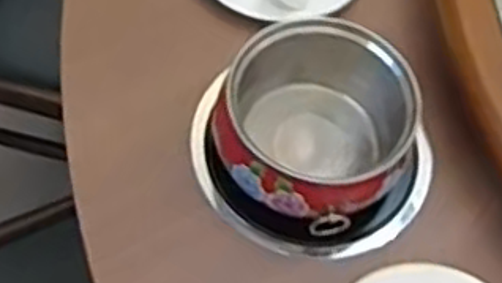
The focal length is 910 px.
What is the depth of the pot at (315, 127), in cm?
80.9
